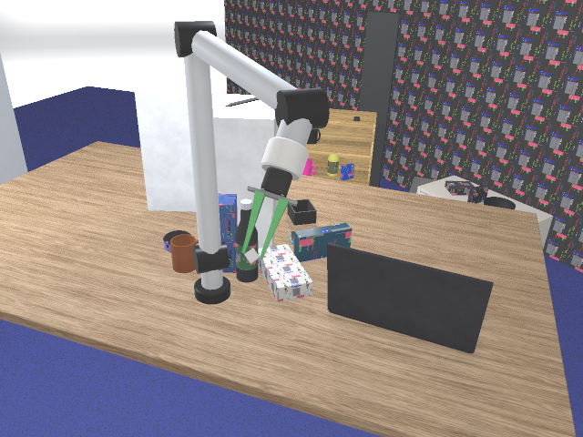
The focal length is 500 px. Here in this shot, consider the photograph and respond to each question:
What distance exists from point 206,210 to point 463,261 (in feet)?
2.60

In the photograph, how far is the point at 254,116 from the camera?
52.45 inches

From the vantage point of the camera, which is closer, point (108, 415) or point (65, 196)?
point (65, 196)

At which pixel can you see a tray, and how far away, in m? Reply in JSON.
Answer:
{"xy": [302, 216], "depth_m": 1.653}

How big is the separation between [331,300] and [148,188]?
0.79 meters

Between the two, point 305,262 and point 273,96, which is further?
point 305,262

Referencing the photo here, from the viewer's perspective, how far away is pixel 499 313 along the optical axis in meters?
1.27

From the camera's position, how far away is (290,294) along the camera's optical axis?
128.8 centimetres

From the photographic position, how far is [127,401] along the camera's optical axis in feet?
6.95

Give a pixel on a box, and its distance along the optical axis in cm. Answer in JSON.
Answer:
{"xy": [318, 240], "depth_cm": 145.0}

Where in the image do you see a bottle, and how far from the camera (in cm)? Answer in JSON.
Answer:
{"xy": [241, 263], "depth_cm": 133.6}

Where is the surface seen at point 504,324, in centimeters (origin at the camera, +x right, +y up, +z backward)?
(52.6, -26.3, -123.6)

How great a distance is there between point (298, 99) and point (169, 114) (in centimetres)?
82.2

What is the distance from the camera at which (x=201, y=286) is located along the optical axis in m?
1.28

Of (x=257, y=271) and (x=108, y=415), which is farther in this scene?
(x=108, y=415)

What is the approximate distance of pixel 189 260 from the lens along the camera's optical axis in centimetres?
138.1

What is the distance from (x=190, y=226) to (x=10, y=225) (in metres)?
0.57

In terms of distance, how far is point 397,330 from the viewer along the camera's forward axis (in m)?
1.19

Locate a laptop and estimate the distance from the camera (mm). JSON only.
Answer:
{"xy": [406, 297], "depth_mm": 1115}

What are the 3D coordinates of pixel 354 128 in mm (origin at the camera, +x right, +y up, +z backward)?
(370, 524, -2917)

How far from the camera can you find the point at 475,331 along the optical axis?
1093 mm
